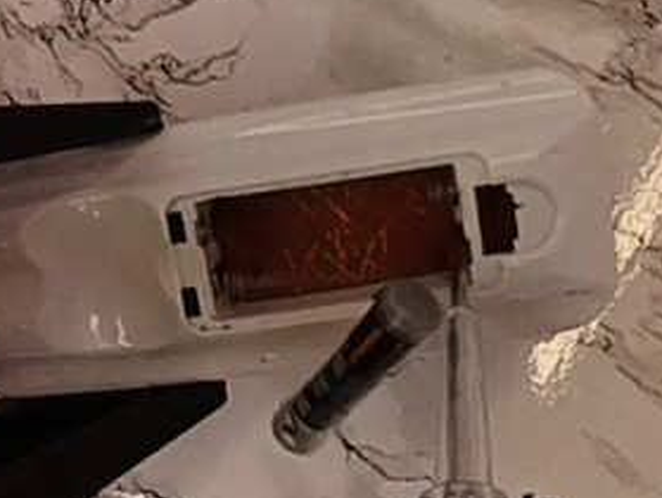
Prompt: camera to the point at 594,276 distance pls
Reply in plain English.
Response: Maybe 13.8 cm.

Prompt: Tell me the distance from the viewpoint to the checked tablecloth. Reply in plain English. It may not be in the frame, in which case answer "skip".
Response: skip

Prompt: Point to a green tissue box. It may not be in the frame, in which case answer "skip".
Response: skip

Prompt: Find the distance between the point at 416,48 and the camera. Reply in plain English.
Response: It's about 22.4 cm away.

